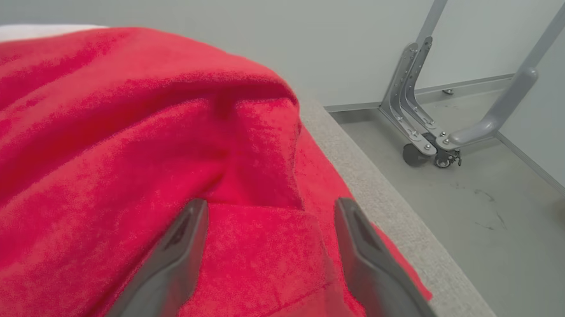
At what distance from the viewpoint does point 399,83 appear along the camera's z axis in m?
0.849

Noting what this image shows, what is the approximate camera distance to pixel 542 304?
0.552 m

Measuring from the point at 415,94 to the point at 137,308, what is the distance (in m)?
0.996

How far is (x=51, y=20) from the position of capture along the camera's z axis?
0.494 meters

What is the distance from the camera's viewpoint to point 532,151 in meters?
0.759

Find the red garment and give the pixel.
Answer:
[50,179]

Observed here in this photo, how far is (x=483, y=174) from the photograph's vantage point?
0.809m

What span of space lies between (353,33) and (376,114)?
0.863 ft

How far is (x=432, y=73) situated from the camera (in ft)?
3.006

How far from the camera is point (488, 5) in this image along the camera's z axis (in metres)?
0.811

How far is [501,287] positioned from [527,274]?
0.091 meters

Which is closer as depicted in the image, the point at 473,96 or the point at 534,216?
the point at 534,216

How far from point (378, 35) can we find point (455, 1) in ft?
0.663

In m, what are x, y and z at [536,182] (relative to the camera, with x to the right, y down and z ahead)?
(0.644, 0.060, 0.821)

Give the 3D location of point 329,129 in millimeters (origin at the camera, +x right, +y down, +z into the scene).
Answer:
(38, -25, 272)

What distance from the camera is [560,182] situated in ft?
2.328

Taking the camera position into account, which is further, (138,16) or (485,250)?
(485,250)

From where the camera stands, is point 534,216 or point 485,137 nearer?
point 534,216
